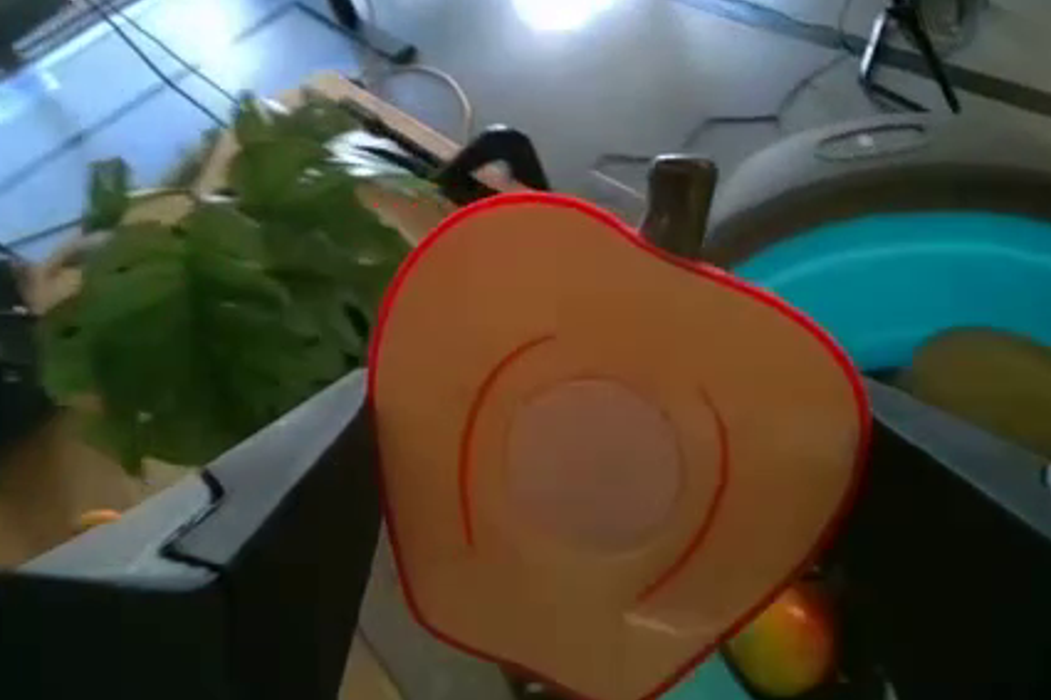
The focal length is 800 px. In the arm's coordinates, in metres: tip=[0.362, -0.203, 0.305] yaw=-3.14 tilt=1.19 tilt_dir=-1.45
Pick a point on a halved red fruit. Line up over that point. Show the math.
Halved red fruit: at (607, 429)
Where the gripper would land: (610, 393)
Offset right in the picture ≈ 0.003 m
Offset up in the picture ≈ -0.016 m
Picture right, in the arm's axes = (cos(yaw), sin(yaw)) = (cos(-3.14), sin(-3.14)) = (-1.000, -0.002)
Picture up, in the arm's axes = (-sin(yaw), cos(yaw)) = (0.002, -1.000)
Move = offset right × picture right + offset up × picture up = 0.003 × (-1.000, -0.002) + (-0.016) × (0.002, -1.000) = (-0.003, 0.016) m
Goal = tip + move = (0.362, -0.203) + (-0.003, 0.016) = (0.359, -0.187) m
Length of the move = √((-0.003)² + 0.016²) = 0.016 m
Lined up before the move (within 0.02 m)? 0.016 < 0.02, so yes
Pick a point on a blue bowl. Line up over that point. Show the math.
Blue bowl: at (1012, 295)
Where the gripper would land: (610, 393)
Offset right in the picture ≈ 0.103 m
Offset up in the picture ≈ 0.099 m
Picture right, in the arm's axes = (cos(yaw), sin(yaw)) = (cos(-3.14), sin(-3.14)) = (-1.000, -0.002)
Picture up, in the arm's axes = (-sin(yaw), cos(yaw)) = (0.002, -1.000)
Move = offset right × picture right + offset up × picture up = 0.103 × (-1.000, -0.002) + 0.099 × (0.002, -1.000) = (-0.103, -0.099) m
Goal = tip + move = (0.362, -0.203) + (-0.103, -0.099) = (0.259, -0.302) m
Length of the move = √((-0.103)² + (-0.099)²) = 0.143 m
Lined up before the move (within 0.02 m)? 0.143 ≥ 0.02, so no
